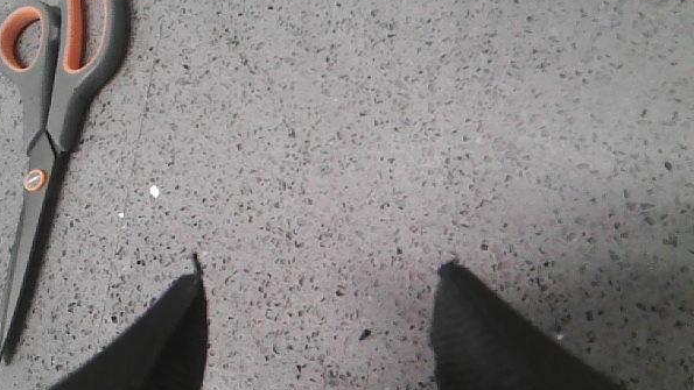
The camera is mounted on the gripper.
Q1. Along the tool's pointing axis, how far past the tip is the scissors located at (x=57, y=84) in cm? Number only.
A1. 18.3

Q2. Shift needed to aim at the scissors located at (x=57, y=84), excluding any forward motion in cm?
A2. 13.1 to the left, 0.4 up

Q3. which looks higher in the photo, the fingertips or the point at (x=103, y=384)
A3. the fingertips

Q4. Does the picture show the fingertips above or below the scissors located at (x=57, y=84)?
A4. below

